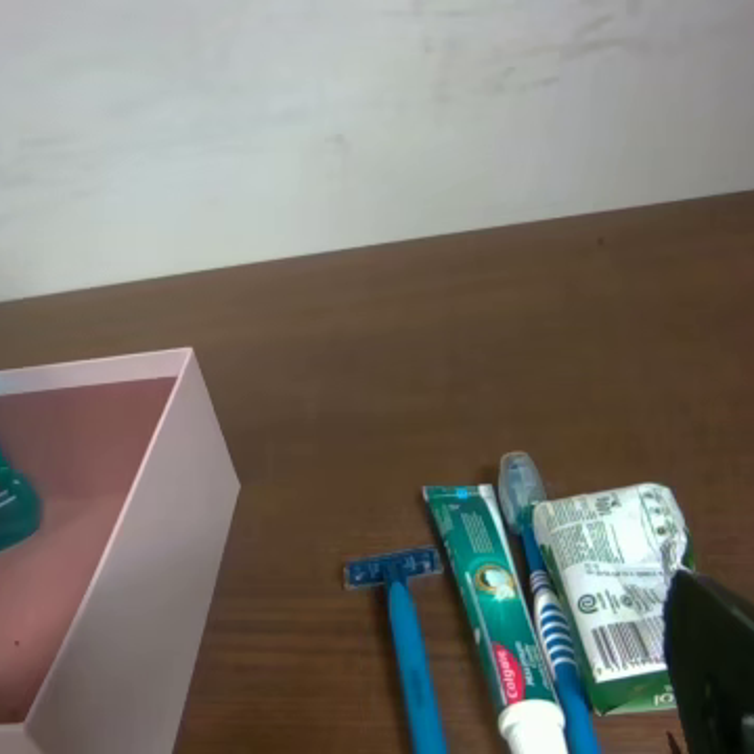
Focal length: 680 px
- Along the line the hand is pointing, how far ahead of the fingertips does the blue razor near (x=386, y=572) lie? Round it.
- 16 centimetres
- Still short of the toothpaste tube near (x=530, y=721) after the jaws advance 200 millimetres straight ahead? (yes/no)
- No
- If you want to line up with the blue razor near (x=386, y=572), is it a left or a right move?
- Right
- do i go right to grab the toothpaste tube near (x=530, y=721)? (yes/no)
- Yes
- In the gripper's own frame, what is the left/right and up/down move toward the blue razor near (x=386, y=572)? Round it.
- Right 4 centimetres; down 13 centimetres
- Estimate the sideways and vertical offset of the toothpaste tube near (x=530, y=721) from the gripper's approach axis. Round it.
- Right 8 centimetres; down 12 centimetres
